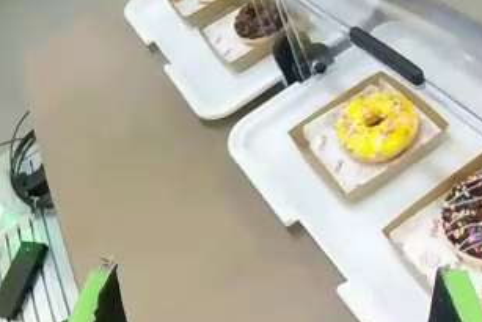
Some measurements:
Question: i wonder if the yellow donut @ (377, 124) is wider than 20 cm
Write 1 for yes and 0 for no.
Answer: 0

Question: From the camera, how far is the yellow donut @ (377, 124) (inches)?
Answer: about 25.6 in

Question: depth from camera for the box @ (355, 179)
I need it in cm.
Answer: about 63.2 cm

